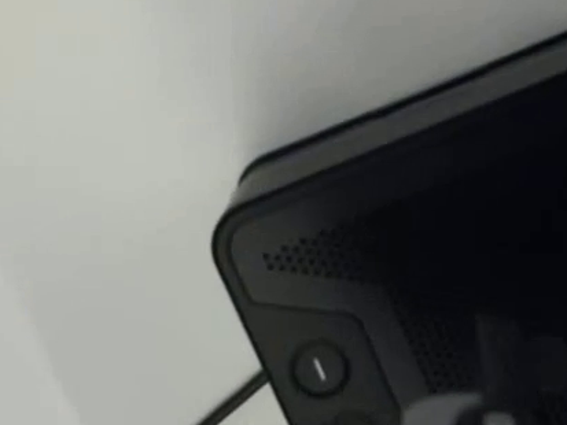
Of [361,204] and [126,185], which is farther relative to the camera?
[126,185]

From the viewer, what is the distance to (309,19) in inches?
11.14

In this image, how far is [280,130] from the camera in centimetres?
28.9

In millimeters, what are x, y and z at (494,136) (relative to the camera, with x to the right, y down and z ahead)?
(46, -16, 215)

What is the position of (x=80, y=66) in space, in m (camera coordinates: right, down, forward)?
(-0.055, -0.040, 0.290)

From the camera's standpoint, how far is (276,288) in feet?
0.73

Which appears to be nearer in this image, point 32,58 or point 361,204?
point 361,204

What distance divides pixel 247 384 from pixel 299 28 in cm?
10.5

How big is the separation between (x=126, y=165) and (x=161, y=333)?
0.165 feet

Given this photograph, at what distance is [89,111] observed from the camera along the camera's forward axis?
29.1cm

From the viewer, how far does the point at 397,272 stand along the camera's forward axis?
8.71 inches

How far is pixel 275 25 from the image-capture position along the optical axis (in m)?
0.28

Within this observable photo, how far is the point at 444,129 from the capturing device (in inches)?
8.50

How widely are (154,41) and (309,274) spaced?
98 mm

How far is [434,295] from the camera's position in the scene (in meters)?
0.22

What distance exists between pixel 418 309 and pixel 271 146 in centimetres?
8.5

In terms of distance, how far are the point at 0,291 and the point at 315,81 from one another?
10.9 centimetres

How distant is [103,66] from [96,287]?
2.49 inches

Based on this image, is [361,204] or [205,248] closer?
[361,204]

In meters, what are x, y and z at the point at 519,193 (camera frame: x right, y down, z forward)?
(0.052, -0.004, 0.216)

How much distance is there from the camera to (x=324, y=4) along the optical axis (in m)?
0.28
